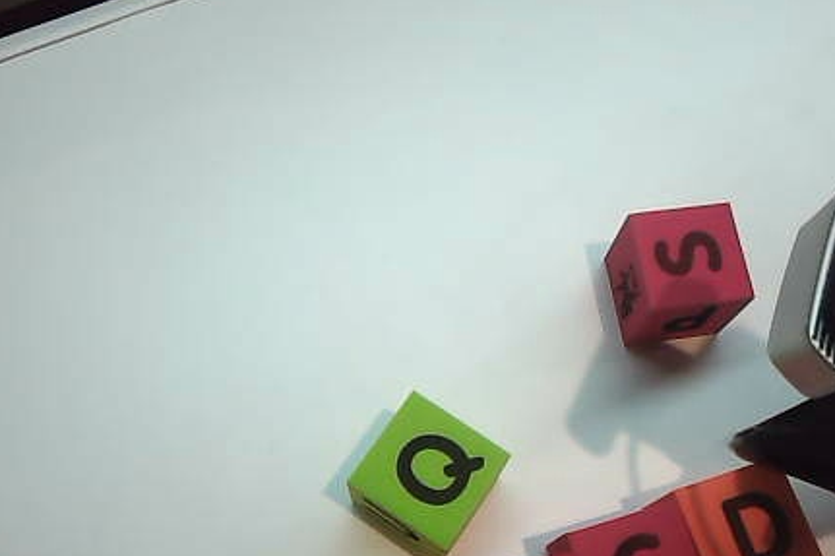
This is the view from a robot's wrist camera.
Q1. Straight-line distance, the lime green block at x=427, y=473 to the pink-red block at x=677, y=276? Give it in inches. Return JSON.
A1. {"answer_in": 5.8}

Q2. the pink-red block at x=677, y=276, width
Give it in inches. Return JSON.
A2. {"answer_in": 2.7}

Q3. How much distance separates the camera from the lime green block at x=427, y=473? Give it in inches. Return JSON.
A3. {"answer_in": 14.6}

